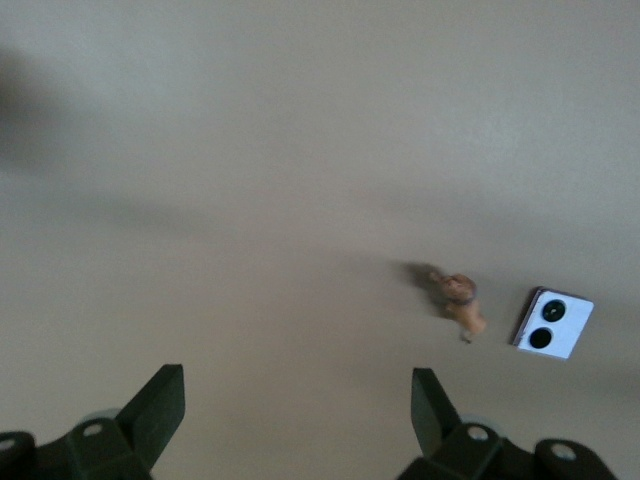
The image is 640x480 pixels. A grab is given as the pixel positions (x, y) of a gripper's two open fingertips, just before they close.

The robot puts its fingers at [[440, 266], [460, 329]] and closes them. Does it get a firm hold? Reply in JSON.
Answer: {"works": true}

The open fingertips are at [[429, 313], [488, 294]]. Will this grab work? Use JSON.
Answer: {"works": true}

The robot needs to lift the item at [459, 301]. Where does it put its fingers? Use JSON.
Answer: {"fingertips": [[426, 302], [485, 288]]}

